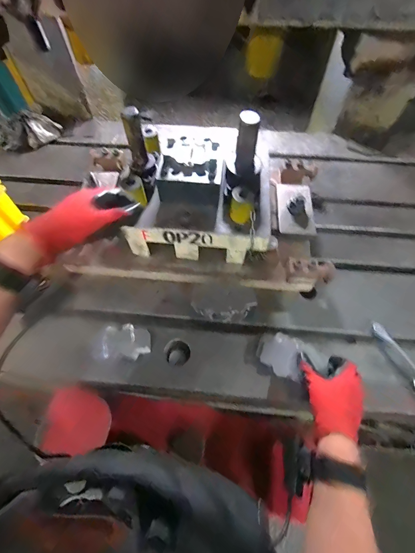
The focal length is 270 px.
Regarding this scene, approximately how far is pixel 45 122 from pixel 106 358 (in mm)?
829

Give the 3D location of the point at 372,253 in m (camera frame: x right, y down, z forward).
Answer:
(0.420, -0.059, 0.688)

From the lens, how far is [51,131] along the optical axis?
88.6 centimetres

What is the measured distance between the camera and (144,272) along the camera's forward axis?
617mm

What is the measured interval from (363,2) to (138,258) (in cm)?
51.3

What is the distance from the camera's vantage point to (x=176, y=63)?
1.250 meters

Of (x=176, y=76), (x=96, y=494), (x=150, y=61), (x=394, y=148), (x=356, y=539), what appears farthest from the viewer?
(x=176, y=76)

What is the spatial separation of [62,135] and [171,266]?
0.665 m

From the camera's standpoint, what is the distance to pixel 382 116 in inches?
35.10

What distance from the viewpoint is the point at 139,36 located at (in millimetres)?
1023

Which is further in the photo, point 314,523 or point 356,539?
point 314,523

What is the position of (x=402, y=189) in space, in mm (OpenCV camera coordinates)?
(639, -286, 882)

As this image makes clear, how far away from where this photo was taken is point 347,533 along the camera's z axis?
0.321m

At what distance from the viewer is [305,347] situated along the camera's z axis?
0.509 meters

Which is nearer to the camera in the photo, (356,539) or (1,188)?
(356,539)

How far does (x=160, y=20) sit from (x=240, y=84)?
74.2 centimetres

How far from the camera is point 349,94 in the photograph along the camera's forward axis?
88.4 centimetres

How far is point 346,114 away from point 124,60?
2.937ft

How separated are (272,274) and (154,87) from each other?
1.181 meters

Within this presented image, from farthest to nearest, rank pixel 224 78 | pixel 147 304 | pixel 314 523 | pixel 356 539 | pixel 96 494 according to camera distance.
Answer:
pixel 224 78 → pixel 147 304 → pixel 314 523 → pixel 356 539 → pixel 96 494

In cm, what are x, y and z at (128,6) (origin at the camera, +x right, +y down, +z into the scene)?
(-26.9, -91.4, 91.2)

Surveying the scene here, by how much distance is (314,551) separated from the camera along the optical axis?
334 millimetres

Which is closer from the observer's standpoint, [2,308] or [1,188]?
[2,308]
